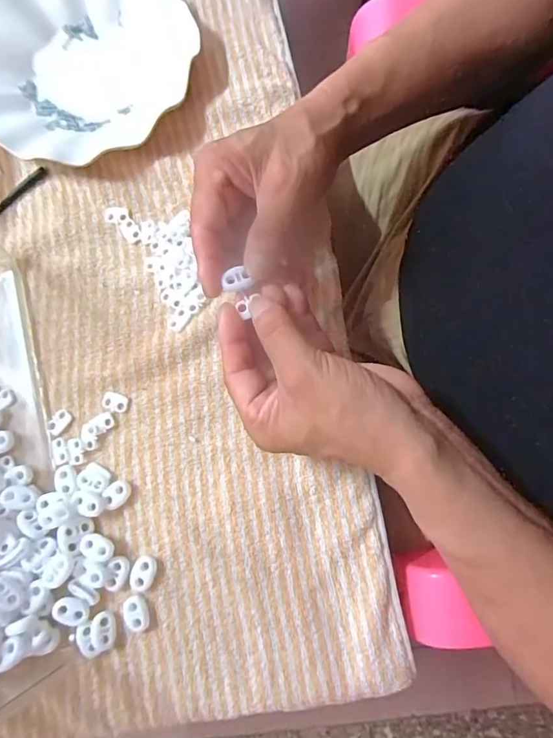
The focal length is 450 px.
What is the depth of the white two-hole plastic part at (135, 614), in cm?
29.5
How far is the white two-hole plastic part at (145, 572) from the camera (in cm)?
29.9
